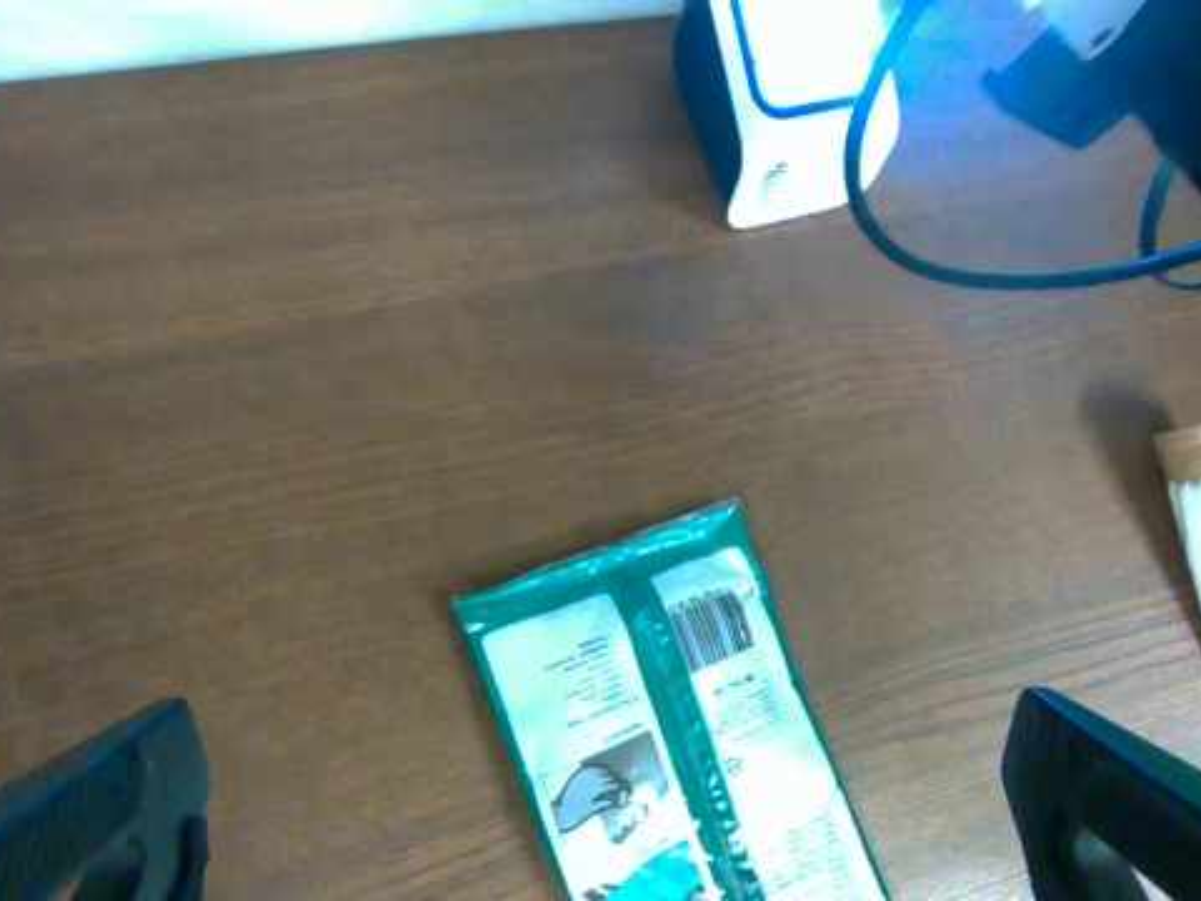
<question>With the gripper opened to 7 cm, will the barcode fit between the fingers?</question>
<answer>yes</answer>
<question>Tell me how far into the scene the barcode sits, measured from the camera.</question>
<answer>approx. 36.9 cm</answer>
